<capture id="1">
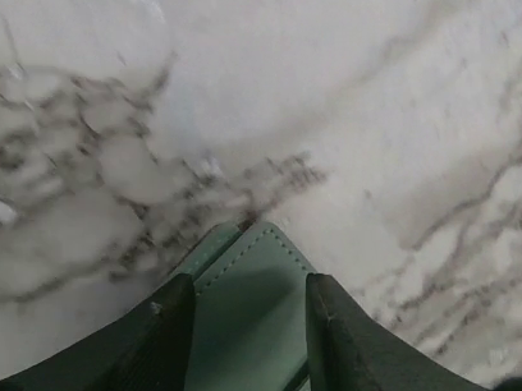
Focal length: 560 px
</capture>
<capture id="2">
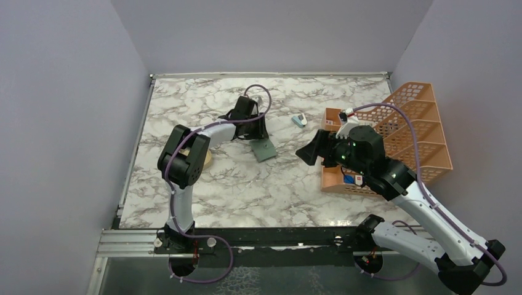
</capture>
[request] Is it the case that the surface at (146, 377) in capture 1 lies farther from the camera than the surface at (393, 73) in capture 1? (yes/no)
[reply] no
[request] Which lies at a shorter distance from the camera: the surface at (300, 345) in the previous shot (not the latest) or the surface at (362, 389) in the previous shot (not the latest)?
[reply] the surface at (362, 389) in the previous shot (not the latest)
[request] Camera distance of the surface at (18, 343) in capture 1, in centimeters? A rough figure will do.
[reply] 14 centimetres
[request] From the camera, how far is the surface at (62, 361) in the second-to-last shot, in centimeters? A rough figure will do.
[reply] 9 centimetres
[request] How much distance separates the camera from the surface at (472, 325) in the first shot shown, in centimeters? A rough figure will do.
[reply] 21 centimetres
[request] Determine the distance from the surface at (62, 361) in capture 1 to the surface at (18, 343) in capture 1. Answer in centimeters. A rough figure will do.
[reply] 6 centimetres
